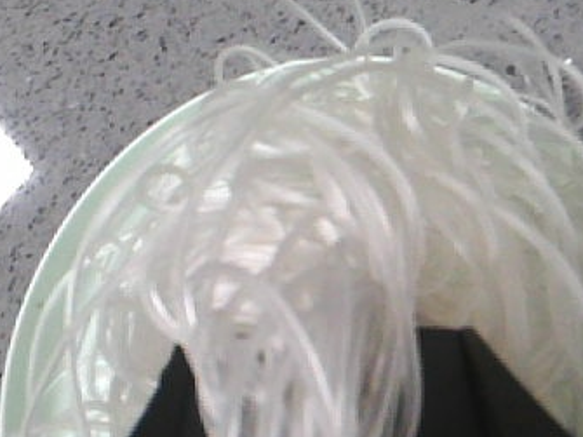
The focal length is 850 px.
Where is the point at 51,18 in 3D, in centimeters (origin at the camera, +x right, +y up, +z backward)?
(-8.8, 7.4, -31.4)

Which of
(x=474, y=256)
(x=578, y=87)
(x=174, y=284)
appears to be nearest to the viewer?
(x=174, y=284)

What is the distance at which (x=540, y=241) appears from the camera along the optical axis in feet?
0.604

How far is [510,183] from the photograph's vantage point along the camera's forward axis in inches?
7.84

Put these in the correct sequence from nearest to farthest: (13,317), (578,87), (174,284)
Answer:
(174,284), (578,87), (13,317)

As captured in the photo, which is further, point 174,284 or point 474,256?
point 474,256

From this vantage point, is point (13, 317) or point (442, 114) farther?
point (13, 317)

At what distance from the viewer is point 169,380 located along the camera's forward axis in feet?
0.332

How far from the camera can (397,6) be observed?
270mm

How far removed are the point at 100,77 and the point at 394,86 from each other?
0.167m

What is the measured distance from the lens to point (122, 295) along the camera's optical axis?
0.162 meters

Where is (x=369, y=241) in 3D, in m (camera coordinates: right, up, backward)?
(0.011, -0.003, -0.119)

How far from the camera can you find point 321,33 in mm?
276

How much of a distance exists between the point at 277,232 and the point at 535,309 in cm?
7.8

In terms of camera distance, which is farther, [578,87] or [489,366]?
[578,87]

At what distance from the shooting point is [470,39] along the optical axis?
0.255m

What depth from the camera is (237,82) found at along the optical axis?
0.273 m

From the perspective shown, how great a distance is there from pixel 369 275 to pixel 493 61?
156 mm

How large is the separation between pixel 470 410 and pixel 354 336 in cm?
1.6

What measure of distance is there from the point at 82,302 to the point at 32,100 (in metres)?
0.113

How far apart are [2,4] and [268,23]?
0.110 m

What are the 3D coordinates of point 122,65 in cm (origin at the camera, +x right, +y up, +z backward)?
(-5.9, 5.3, -29.7)

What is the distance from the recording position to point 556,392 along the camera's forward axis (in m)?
0.178
